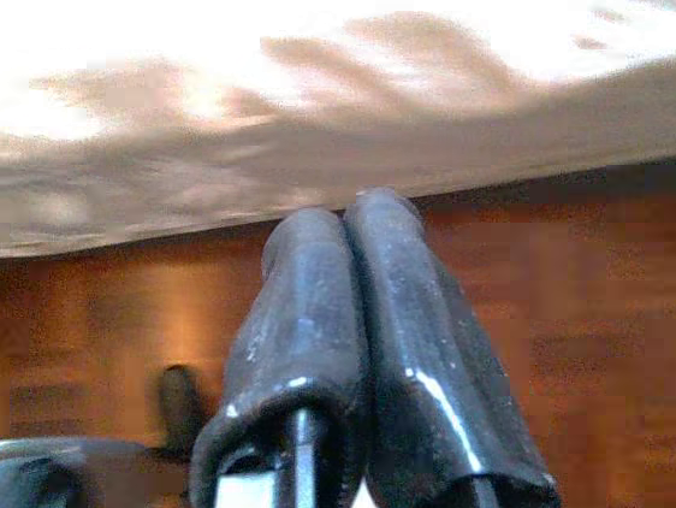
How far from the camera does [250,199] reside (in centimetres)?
45.8

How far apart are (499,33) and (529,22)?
0.02 m

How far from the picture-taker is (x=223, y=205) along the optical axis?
18.20 inches

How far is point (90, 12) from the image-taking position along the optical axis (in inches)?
12.00

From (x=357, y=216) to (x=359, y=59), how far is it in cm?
25.8

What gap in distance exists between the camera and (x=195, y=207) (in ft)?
1.51

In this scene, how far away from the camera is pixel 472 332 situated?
6.4 centimetres

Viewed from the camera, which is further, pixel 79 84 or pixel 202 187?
pixel 202 187

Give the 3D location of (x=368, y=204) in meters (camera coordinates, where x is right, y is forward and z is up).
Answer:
(0.005, 0.089, 0.009)

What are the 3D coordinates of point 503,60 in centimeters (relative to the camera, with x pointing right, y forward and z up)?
(10.7, 31.4, 12.5)

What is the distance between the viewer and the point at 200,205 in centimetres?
45.6

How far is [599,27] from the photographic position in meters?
0.31

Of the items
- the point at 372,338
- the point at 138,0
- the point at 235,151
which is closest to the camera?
the point at 372,338

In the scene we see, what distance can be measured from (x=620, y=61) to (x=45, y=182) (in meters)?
0.42

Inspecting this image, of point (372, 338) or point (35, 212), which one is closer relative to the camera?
point (372, 338)

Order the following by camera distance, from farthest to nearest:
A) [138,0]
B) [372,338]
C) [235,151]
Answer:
[235,151], [138,0], [372,338]

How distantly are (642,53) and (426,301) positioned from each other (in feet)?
1.13

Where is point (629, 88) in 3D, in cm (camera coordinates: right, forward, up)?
(20.5, 34.2, 11.7)

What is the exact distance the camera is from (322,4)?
30.4 centimetres

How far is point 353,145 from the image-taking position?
0.38 meters

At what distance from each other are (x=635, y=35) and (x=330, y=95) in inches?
7.88

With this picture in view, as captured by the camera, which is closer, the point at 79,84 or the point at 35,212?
the point at 79,84

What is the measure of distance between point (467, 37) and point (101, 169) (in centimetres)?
28.2
